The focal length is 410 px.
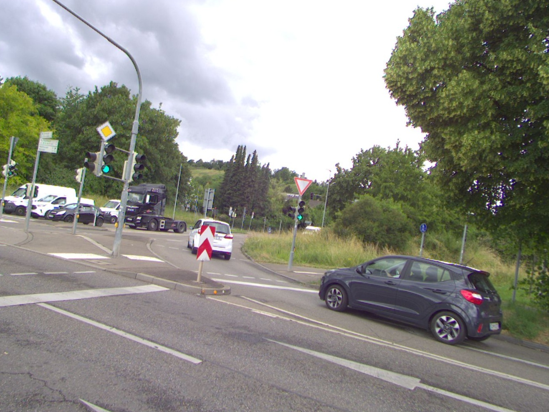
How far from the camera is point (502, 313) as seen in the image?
316 inches

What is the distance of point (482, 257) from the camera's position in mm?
29625

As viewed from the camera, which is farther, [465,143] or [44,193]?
[44,193]

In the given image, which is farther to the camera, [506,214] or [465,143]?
[506,214]

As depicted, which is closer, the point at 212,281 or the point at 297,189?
the point at 212,281

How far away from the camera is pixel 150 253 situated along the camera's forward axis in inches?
583

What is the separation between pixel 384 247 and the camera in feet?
89.0

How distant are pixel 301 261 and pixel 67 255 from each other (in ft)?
44.0

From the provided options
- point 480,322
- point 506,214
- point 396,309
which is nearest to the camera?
point 480,322

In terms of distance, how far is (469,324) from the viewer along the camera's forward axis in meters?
7.65

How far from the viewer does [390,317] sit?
343 inches

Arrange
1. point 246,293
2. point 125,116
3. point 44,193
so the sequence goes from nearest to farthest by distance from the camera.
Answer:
point 246,293 < point 44,193 < point 125,116

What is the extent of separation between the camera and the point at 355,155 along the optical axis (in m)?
48.5

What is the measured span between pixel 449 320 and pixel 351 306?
6.72 feet

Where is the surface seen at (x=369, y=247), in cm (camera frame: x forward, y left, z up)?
(2658, -589, -255)

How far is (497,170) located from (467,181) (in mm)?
1469

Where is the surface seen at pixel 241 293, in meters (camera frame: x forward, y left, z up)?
(9.32, 0.77, -1.92)

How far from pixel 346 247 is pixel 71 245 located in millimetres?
15133

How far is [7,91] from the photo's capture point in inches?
1801

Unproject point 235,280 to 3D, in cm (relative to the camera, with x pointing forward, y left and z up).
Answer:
(1187, 114, -209)

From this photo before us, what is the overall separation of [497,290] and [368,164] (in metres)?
39.0

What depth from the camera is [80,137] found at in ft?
173

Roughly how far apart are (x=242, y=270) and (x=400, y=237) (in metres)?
14.5
